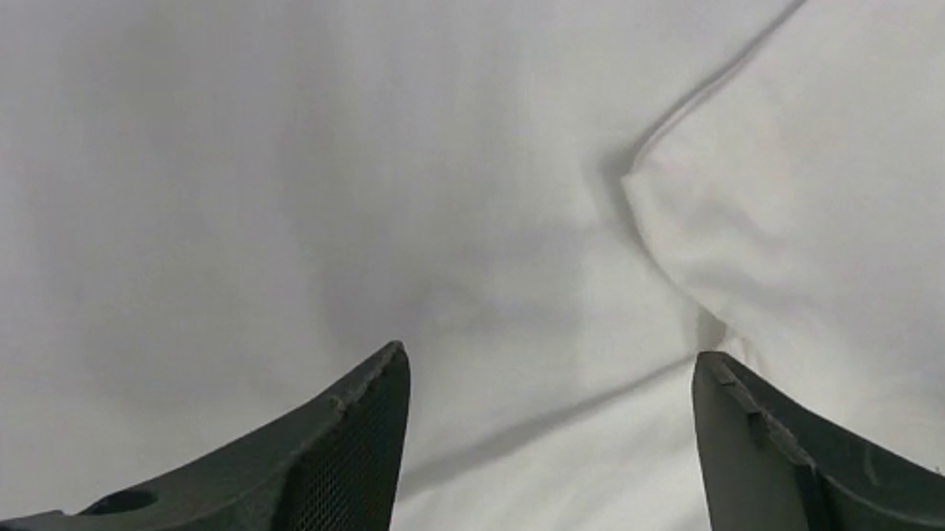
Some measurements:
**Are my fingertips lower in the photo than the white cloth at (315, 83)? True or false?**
True.

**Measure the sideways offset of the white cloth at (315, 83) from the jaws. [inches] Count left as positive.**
+2.3

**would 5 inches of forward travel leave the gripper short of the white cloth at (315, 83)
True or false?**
False.

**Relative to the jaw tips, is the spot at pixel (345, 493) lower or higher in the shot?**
Lower.

